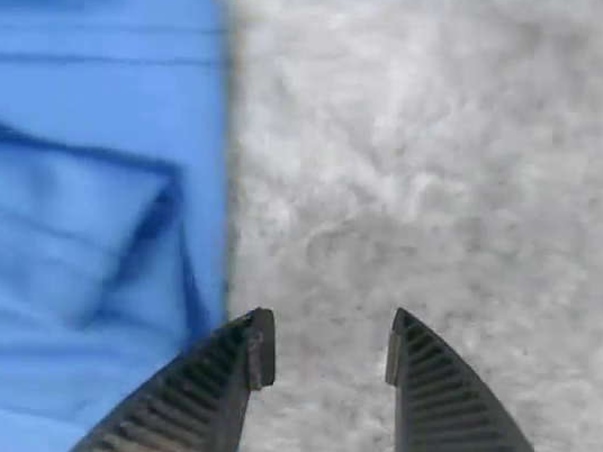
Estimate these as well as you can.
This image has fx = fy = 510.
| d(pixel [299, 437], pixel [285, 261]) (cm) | 5.2 |
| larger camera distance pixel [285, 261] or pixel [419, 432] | pixel [285, 261] |
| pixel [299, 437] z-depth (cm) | 13.9 |
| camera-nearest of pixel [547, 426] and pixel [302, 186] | pixel [302, 186] |
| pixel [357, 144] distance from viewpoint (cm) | 12.0 |
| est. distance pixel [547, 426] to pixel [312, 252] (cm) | 8.8 |
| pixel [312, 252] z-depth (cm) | 12.6 |
